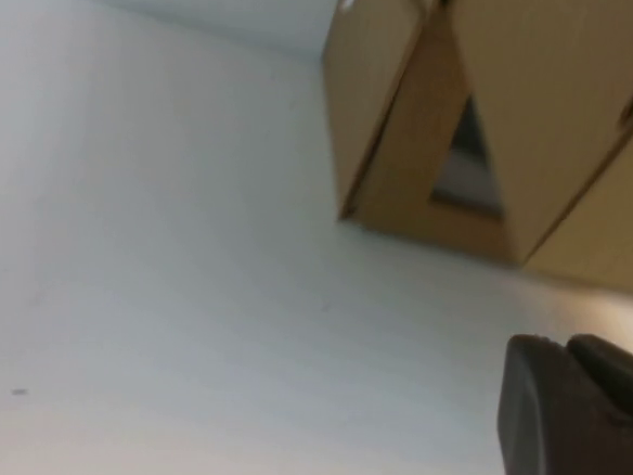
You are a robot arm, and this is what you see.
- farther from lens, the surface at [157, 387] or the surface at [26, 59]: The surface at [26, 59]
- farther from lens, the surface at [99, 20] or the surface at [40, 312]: The surface at [99, 20]
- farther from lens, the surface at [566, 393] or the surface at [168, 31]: The surface at [168, 31]
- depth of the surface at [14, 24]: 590 millimeters
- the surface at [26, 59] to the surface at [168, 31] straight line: 174 millimeters
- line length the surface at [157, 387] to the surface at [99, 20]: 462 millimeters
